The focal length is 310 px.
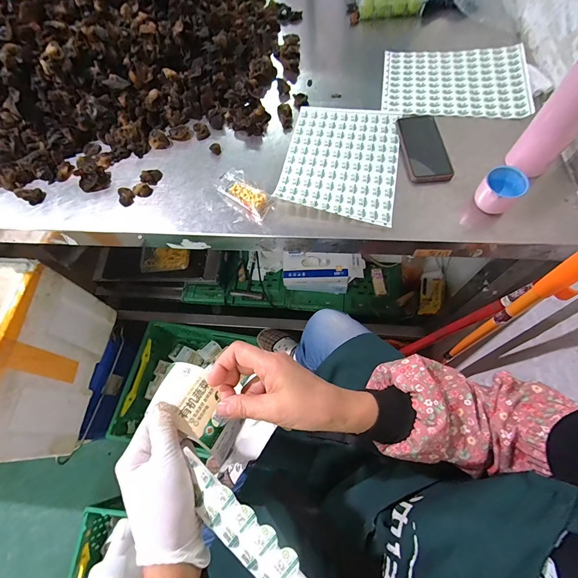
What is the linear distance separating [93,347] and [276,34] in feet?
3.32

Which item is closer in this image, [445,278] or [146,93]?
[146,93]

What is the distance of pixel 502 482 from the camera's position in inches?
10.41

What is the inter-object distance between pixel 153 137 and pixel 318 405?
2.035ft

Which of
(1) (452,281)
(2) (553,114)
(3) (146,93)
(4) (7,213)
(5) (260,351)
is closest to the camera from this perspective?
(5) (260,351)

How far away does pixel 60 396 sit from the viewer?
81.7 centimetres

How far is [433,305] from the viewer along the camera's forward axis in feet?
3.28

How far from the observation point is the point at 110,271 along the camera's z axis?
1.14 meters

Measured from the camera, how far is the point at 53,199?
23.69 inches

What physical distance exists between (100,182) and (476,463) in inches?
29.44

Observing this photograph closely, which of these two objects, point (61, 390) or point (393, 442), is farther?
point (61, 390)

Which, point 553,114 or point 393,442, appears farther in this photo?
point 553,114

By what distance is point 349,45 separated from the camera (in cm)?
89.0

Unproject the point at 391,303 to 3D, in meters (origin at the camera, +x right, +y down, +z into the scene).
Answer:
(0.351, 0.048, 1.057)

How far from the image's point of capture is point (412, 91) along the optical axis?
2.174 ft

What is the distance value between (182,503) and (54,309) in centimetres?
75.2

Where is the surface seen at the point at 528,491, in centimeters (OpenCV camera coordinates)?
(18.6, 15.7, 23.9)

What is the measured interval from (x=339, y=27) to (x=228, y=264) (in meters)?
0.83

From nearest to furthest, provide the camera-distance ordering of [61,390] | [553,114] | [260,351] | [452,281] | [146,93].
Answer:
[260,351]
[553,114]
[146,93]
[61,390]
[452,281]

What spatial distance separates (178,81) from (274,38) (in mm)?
312

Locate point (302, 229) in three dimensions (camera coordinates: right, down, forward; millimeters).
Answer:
(24, -104, 538)

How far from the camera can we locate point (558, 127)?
0.48 meters

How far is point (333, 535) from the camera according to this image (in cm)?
42.5
